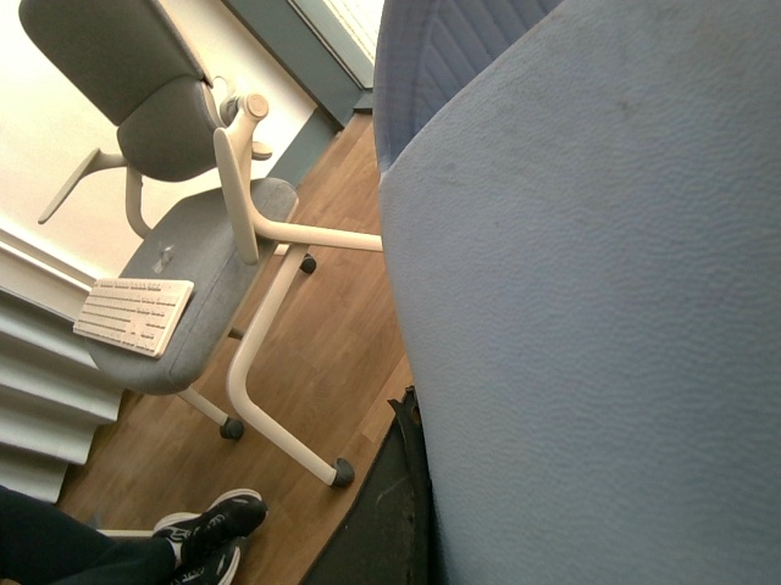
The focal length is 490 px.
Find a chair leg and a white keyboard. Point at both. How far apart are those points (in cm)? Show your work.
Chair leg: at (337, 474), depth ~ 94.5 cm
White keyboard: at (131, 313), depth ~ 82.1 cm
Difference across the image ~ 46.2 cm
Depth difference = 94.5 - 82.1 = 12.4 cm
Distance = sqrt(difference across the image**2 + depth difference**2) = sqrt(46.2**2 + 12.4**2) = 47.8 cm
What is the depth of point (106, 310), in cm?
88.5
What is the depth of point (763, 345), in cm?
8.3
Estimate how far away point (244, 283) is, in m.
0.786
